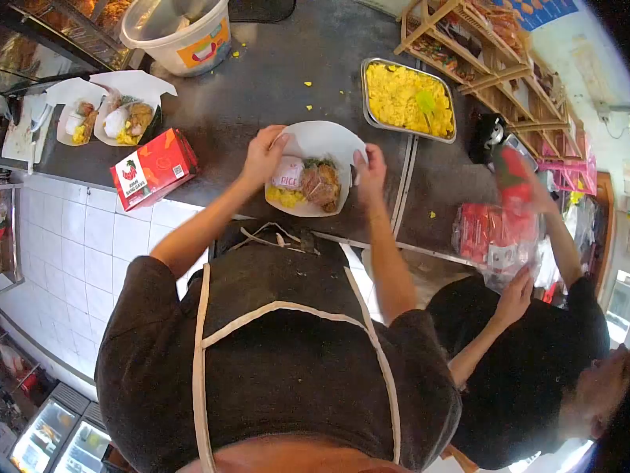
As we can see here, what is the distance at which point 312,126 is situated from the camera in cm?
49.2

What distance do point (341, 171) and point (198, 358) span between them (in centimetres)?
48.5

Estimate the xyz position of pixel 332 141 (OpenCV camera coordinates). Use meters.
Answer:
(0.042, -0.215, 0.519)

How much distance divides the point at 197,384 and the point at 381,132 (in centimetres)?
65.9

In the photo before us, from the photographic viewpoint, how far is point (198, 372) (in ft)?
0.48

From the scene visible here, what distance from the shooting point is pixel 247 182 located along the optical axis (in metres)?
0.40

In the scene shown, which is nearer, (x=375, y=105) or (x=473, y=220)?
(x=375, y=105)

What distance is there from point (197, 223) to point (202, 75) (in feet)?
1.43

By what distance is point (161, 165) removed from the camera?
392 mm

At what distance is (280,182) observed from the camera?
0.53 m

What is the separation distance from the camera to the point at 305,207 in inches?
21.49

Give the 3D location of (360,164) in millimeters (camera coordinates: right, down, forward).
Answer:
(94, -144, 465)

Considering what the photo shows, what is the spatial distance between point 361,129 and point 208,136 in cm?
39.4

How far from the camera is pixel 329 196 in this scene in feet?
1.83

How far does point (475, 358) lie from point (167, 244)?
0.68m

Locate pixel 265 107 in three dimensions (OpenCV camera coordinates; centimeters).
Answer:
(-11.8, -32.1, 52.9)

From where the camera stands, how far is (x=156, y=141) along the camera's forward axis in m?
0.38

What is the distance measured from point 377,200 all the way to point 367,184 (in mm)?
36

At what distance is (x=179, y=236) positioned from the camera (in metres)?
0.33
